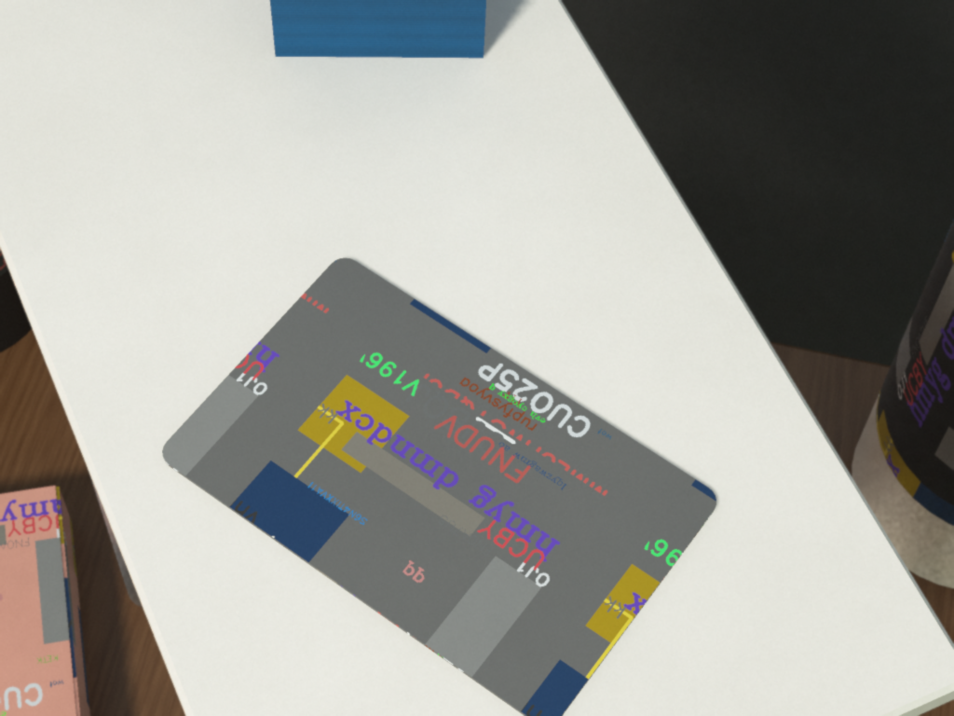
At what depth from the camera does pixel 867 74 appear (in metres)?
0.971

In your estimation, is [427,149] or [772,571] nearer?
[772,571]

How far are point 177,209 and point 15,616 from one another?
0.250 meters

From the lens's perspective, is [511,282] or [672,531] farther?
[511,282]

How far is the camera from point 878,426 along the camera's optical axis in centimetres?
60.7

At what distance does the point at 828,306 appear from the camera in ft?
3.789

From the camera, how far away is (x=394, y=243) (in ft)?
1.211

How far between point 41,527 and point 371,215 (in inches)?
10.42

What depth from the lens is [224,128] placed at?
382 mm

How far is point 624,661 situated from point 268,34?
0.494 feet

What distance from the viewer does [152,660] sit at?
605 mm

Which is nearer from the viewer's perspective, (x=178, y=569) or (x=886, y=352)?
(x=178, y=569)

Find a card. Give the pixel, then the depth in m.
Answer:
(442, 487), 0.342 m

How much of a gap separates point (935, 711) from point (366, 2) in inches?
13.15

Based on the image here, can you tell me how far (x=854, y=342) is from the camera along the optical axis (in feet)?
3.879

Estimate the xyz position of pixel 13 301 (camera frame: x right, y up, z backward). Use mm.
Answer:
(-154, 19, -643)

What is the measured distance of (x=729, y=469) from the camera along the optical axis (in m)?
0.347

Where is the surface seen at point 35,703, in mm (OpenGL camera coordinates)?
(-130, -102, -569)
